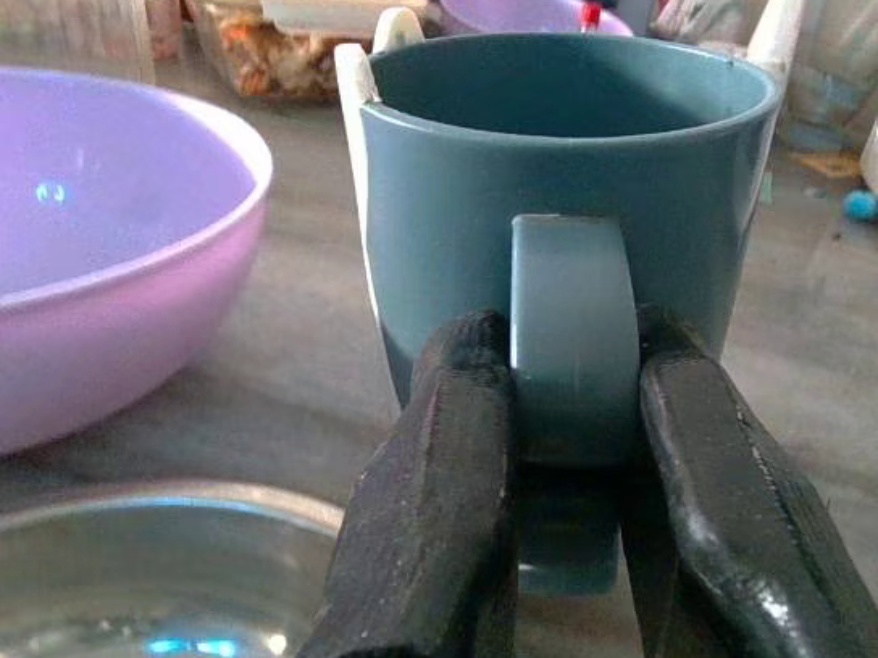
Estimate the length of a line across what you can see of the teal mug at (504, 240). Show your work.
Actual size ~ 6.7 cm
Opposite edges: (361, 225), (739, 267)
Size in pixels = sqrt((739 - 361)**2 + (267 - 225)**2) = 380 px
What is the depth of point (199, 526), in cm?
12.0
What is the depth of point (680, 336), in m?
0.086
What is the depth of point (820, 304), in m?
0.285
